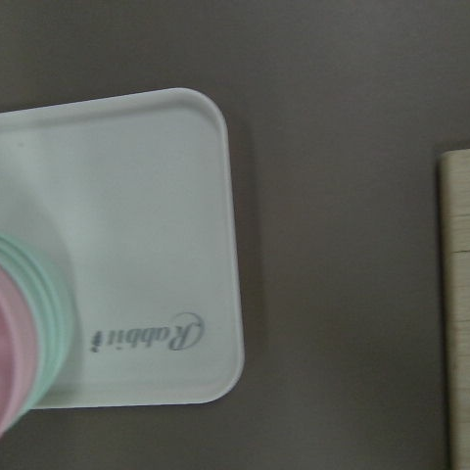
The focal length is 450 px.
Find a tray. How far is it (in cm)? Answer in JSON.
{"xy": [115, 185], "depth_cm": 33.1}
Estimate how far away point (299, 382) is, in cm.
32.3
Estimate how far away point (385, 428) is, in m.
0.32
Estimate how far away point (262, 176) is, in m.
0.32
